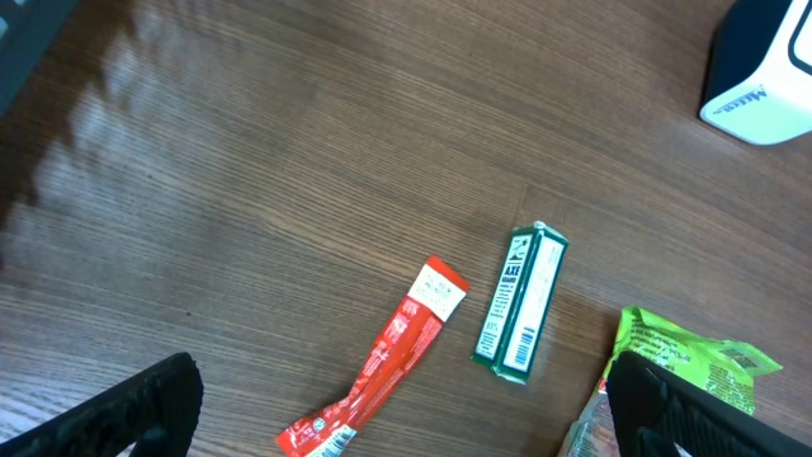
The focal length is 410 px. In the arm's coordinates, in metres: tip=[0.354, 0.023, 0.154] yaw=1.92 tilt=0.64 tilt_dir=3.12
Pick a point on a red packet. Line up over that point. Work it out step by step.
Red packet: pixel (317, 437)
Spot straight below the gripper: (334, 319)
Error right in the picture ≈ -0.008 m
Error up in the picture ≈ -0.066 m
Picture right, in the arm's axes = (cos(yaw), sin(yaw)) = (cos(1.92), sin(1.92)) = (-0.342, 0.940)
Picture up, in the arm's axes = (-sin(yaw), cos(yaw)) = (-0.940, -0.342)
Move = error right × picture right + error up × picture up = -0.008 × (-0.342, 0.940) + (-0.066) × (-0.940, -0.342) = (0.065, 0.015) m
Target = tip + move = (0.354, 0.023) + (0.065, 0.015) = (0.419, 0.038) m
Distance to move = √(0.065² + 0.015²) = 0.067 m
Lined up before moving (within 0.02 m)? 0.067 ≥ 0.02, so no
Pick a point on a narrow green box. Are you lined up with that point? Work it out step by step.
Narrow green box: pixel (534, 258)
Spot straight below the gripper: (334, 319)
Error right in the picture ≈ 0.123 m
Error up in the picture ≈ 0.039 m
Picture right, in the arm's axes = (cos(yaw), sin(yaw)) = (cos(1.92), sin(1.92)) = (-0.342, 0.940)
Picture up, in the arm's axes = (-sin(yaw), cos(yaw)) = (-0.940, -0.342)
Move = error right × picture right + error up × picture up = 0.123 × (-0.342, 0.940) + 0.039 × (-0.940, -0.342) = (-0.079, 0.102) m
Target = tip + move = (0.354, 0.023) + (-0.079, 0.102) = (0.275, 0.125) m
Distance to move = √((-0.079)² + 0.102²) = 0.129 m
Lined up (within 0.02 m)? 0.129 ≥ 0.02, so no
